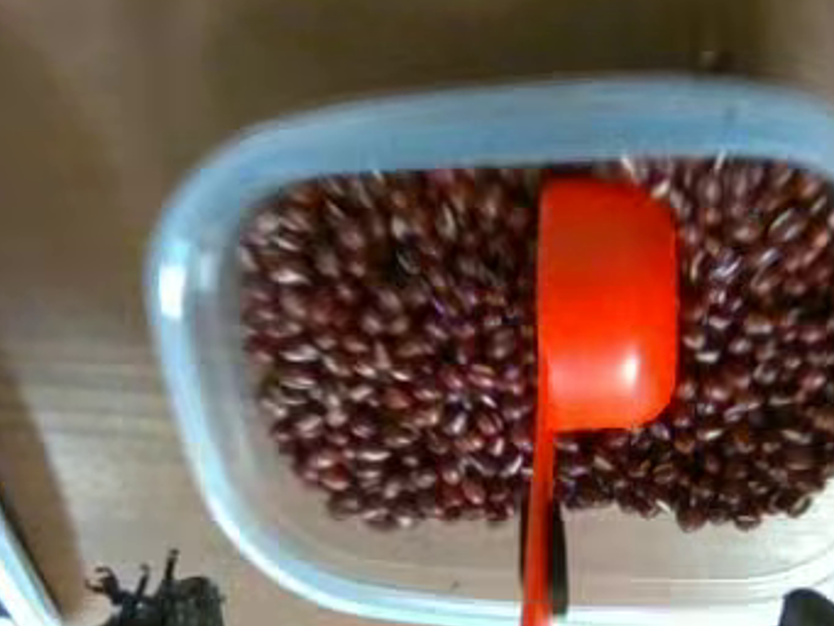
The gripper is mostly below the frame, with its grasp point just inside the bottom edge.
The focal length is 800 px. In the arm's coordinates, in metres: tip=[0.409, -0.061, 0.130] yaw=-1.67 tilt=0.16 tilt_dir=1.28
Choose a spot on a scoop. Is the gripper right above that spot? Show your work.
Scoop: at (605, 336)
Going straight down, the gripper lands at: (566, 356)
Offset right in the image: about 0.008 m
Offset up in the image: about 0.005 m
Image right, in the arm's axes = (cos(yaw), sin(yaw)) = (cos(-1.67), sin(-1.67)) = (-0.099, -0.995)
Image up, in the arm's axes = (-sin(yaw), cos(yaw)) = (0.995, -0.099)
Move = offset right * image right + offset up * image up = 0.008 * (-0.099, -0.995) + 0.005 * (0.995, -0.099) = (0.004, -0.008) m
Goal = tip + move = (0.409, -0.061) + (0.004, -0.008) = (0.413, -0.069) m
Distance to move = sqrt(0.004^2 + (-0.008)^2) = 0.009 m
Lined up (within 0.02 m)? 0.009 < 0.02, so yes
